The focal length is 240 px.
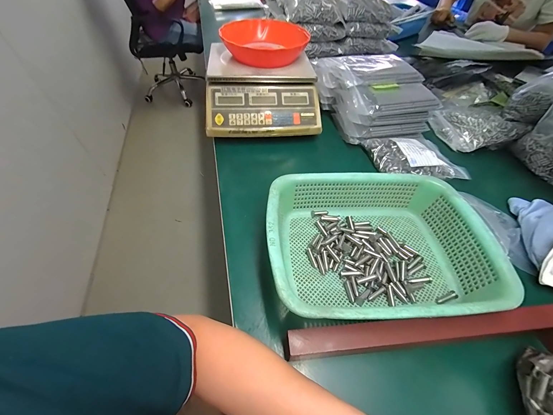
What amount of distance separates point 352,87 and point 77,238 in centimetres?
165.8

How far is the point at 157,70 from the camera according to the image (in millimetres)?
2066

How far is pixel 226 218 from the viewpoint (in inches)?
16.90

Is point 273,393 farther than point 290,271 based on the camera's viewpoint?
No

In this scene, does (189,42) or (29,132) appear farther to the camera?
(189,42)

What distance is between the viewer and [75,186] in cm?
130.4

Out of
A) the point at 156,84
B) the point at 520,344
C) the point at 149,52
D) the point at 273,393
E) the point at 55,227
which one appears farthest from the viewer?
the point at 156,84

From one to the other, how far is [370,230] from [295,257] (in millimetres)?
141

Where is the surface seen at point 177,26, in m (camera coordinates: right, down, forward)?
(-0.685, -1.252, 1.692)

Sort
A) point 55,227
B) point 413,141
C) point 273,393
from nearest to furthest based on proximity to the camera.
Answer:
point 273,393
point 413,141
point 55,227

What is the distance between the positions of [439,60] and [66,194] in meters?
1.70

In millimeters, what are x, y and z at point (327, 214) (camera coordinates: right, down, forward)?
(89, 13, 425)

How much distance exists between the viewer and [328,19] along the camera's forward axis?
0.74m

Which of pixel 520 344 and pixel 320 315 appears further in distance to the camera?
pixel 520 344

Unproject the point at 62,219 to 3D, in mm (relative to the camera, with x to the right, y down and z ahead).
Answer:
(-1155, 66, 1324)

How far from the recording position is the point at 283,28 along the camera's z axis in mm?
629

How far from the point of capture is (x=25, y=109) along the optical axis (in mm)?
939

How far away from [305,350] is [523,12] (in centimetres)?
152.1

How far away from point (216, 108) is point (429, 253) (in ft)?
1.62

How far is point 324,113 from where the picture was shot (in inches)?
25.70

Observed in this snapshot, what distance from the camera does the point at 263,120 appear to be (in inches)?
21.25

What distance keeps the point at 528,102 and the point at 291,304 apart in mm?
693

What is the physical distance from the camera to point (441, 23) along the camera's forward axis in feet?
3.53
